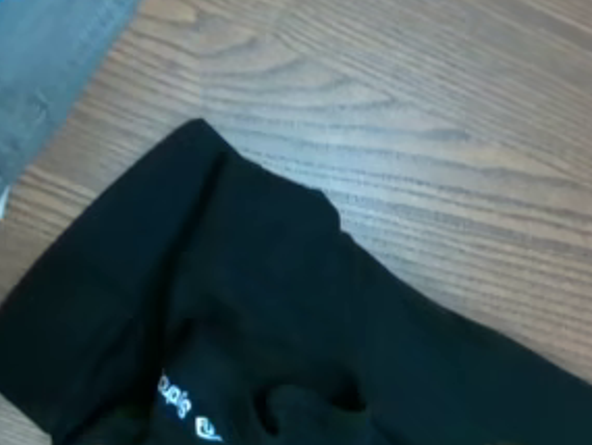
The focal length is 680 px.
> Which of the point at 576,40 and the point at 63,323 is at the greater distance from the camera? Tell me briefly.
That would be the point at 576,40.
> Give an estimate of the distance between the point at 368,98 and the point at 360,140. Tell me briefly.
0.026 meters or so.
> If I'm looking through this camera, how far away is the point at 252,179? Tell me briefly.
It's 0.399 meters away.
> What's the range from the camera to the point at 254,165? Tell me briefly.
About 0.401 meters from the camera.
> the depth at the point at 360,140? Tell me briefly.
Depth: 0.426 meters.
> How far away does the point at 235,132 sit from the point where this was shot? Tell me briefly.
Around 0.406 meters.
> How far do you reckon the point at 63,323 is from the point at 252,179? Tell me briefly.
approx 0.138 meters
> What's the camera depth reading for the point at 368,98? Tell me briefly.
0.427 meters.
